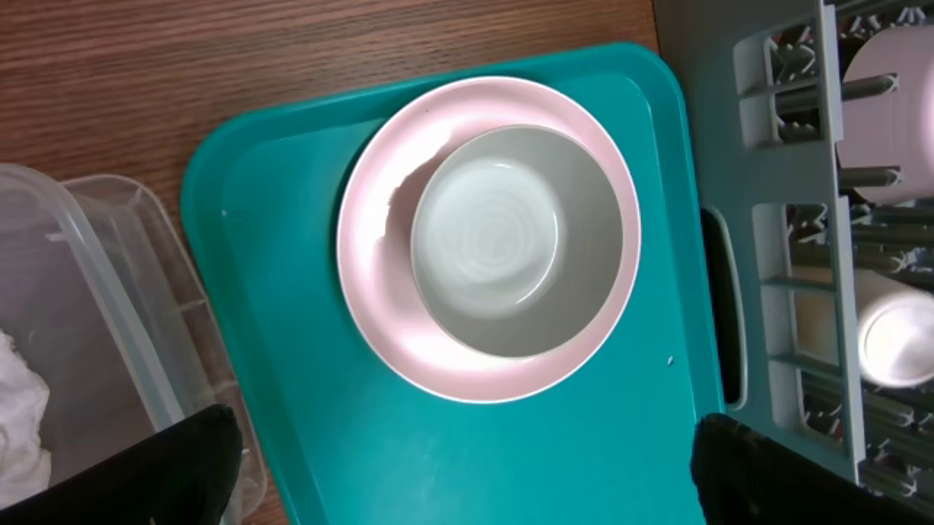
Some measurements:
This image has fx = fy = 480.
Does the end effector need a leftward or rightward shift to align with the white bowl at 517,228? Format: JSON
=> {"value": "right"}
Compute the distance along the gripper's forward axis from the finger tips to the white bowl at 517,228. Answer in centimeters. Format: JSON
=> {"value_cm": 20.3}
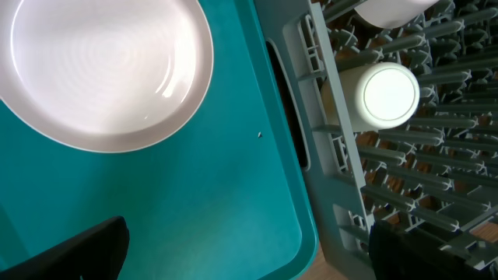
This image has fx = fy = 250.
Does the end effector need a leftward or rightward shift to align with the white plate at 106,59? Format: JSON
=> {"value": "left"}
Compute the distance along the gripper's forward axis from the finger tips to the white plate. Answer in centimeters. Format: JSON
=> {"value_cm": 17.9}
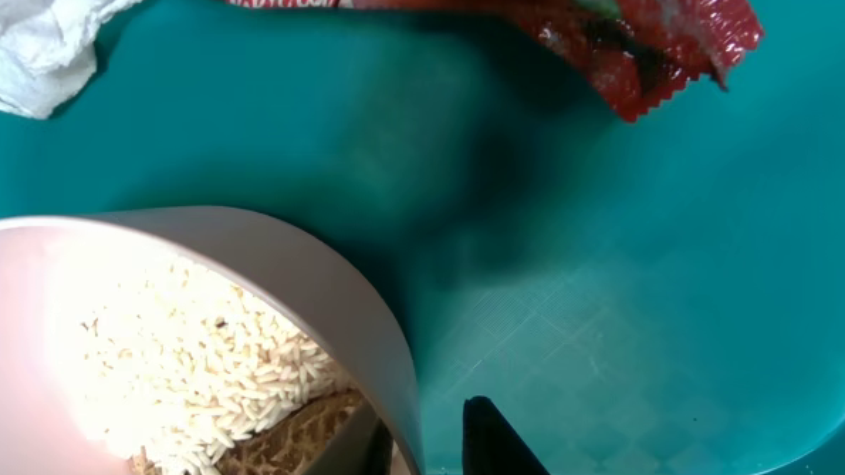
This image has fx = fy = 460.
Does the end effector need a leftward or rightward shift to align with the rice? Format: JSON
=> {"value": "left"}
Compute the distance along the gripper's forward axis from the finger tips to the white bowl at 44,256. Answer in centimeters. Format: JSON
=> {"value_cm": 2.7}
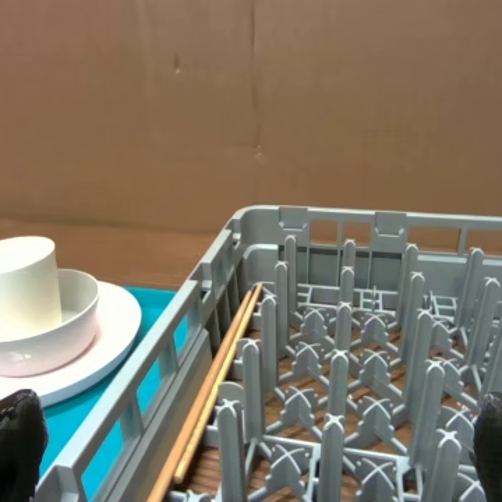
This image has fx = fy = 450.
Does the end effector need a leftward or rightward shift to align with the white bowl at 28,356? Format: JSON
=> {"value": "left"}
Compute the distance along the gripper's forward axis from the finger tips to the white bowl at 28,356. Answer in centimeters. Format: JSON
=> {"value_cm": 21.5}
